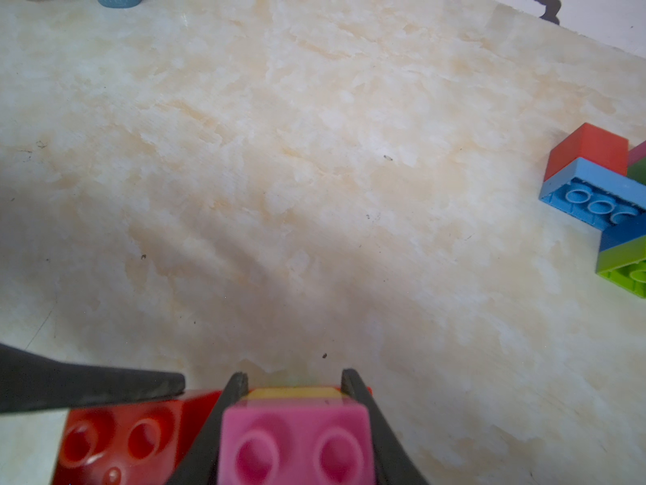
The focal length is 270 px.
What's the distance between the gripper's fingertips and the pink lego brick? About 41 mm
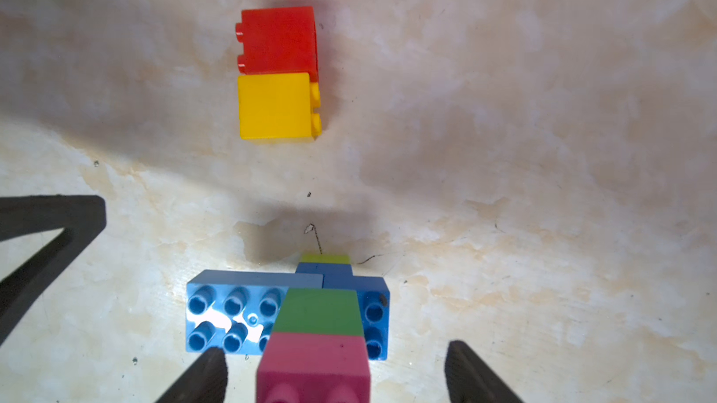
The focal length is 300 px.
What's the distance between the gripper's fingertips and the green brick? About 22 mm
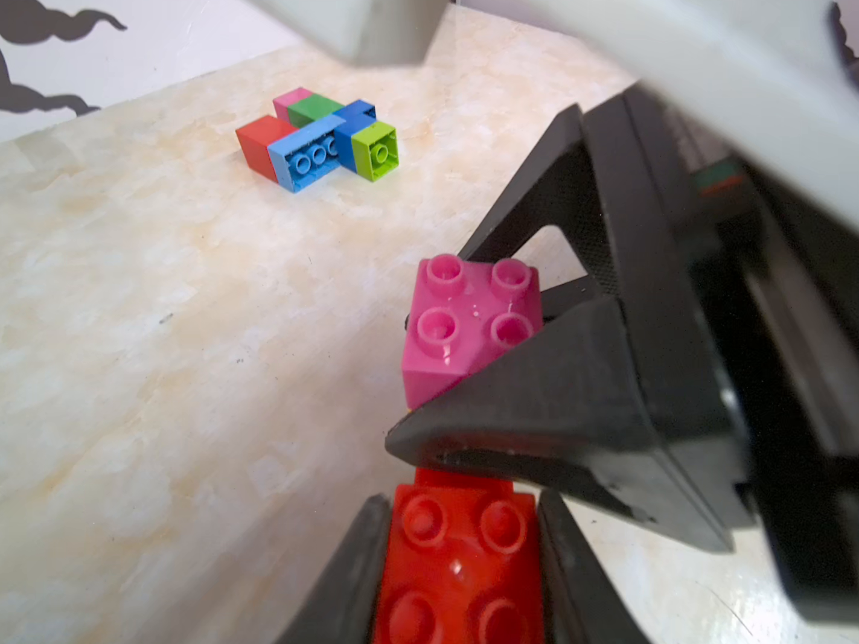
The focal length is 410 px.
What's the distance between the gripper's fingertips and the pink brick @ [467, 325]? About 43 mm
